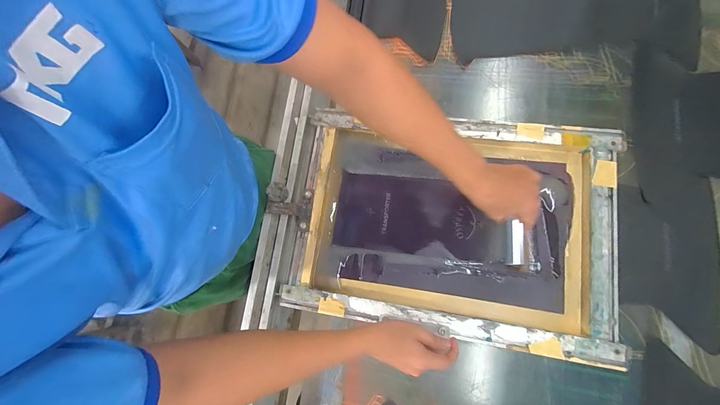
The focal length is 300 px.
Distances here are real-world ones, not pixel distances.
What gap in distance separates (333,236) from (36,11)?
487mm

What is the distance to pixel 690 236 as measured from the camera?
19.69 inches

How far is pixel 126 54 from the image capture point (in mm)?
180

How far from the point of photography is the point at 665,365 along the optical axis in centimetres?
46.5

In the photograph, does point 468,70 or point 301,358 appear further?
point 468,70

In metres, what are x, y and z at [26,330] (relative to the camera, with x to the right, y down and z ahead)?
(-0.221, 0.085, 0.202)

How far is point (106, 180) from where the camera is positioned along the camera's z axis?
204 millimetres

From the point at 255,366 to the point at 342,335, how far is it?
0.425 feet

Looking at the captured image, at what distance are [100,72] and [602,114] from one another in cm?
72.5

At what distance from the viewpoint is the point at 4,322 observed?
0.604ft

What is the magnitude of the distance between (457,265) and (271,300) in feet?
1.143

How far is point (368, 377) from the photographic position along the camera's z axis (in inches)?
21.00

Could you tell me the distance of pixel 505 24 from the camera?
2.233 feet

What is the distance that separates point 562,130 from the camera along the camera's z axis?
547 mm

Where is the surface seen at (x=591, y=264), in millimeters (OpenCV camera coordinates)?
(380, 103, 500)

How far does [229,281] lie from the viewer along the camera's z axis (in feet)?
1.879

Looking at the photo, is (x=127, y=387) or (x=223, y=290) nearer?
(x=127, y=387)

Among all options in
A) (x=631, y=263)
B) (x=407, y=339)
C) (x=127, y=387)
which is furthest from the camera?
(x=631, y=263)

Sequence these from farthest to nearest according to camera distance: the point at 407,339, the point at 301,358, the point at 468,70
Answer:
the point at 468,70, the point at 407,339, the point at 301,358

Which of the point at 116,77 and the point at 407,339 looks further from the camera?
the point at 407,339

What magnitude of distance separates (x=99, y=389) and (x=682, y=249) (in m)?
0.783

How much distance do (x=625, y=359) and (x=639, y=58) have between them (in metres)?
0.531

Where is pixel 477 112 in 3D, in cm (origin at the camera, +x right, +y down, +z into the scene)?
(23.5, -18.1, 60.9)
